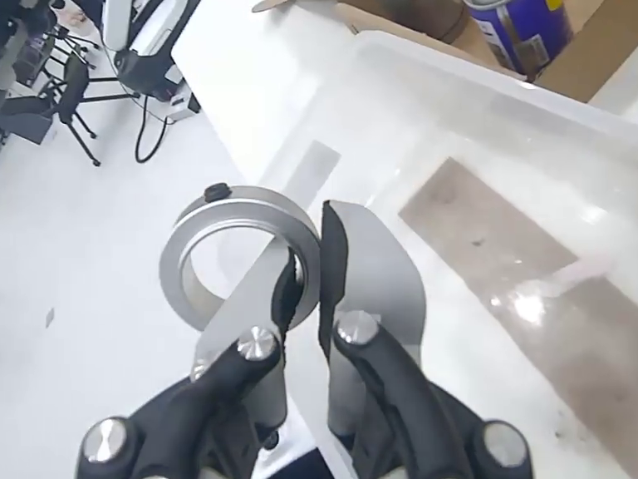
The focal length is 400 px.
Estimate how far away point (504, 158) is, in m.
0.270
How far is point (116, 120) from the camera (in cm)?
324.7
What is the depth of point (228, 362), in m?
0.082
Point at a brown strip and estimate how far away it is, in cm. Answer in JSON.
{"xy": [630, 381], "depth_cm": 19.3}
